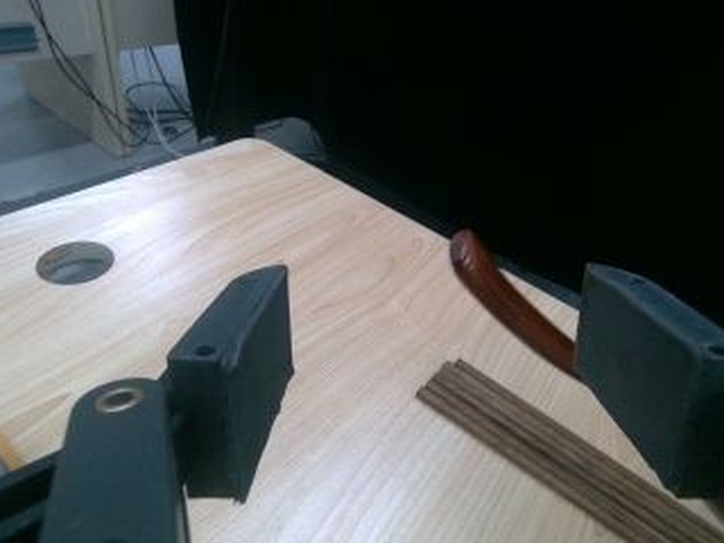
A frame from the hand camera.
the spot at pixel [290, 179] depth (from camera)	49.9 cm
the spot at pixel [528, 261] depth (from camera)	117.7 cm
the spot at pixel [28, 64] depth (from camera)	168.8 cm
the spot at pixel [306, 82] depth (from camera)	150.8 cm
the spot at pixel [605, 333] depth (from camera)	9.2 cm
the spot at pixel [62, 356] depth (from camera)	30.4 cm
